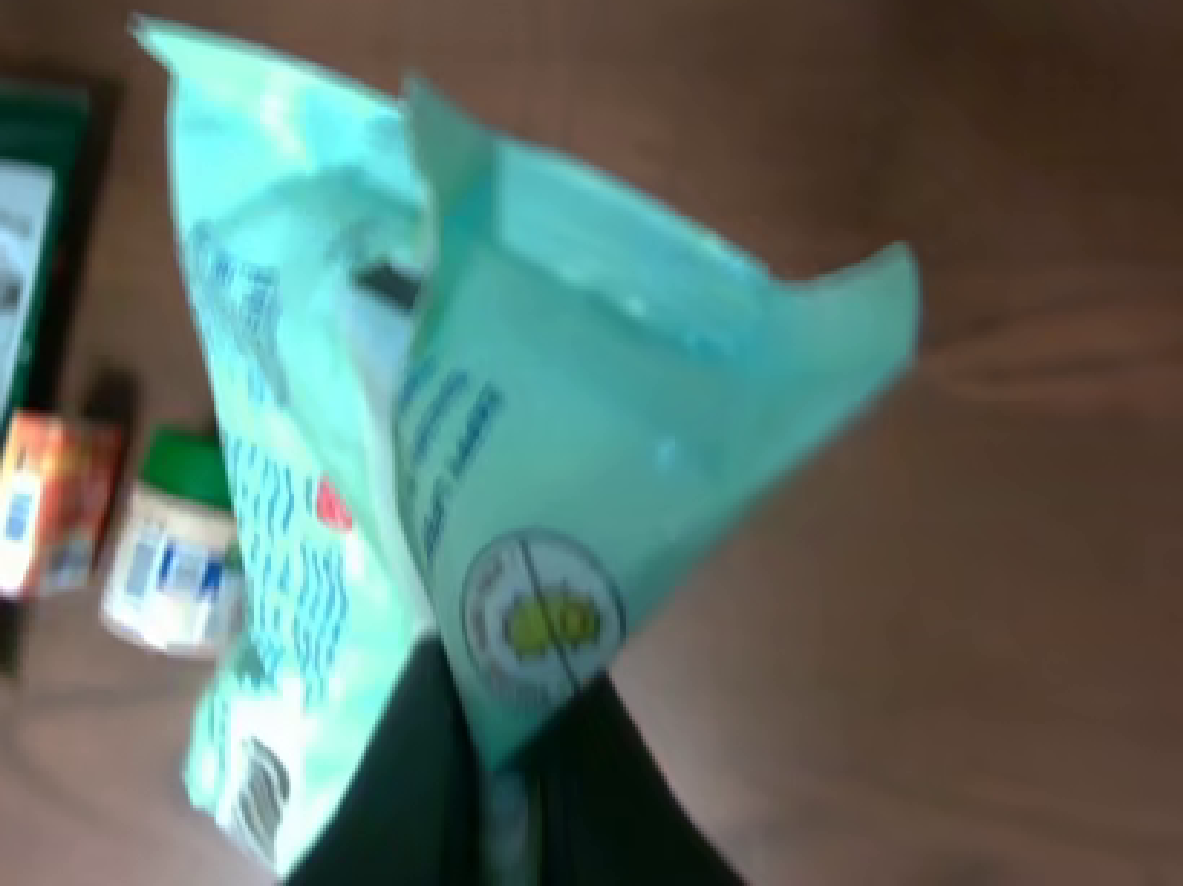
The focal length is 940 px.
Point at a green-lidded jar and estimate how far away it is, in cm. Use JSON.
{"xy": [174, 598], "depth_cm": 36.9}
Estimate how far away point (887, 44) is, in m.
0.403
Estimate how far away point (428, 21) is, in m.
0.444
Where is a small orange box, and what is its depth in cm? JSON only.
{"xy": [59, 466], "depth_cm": 40.4}
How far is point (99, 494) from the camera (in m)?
0.432
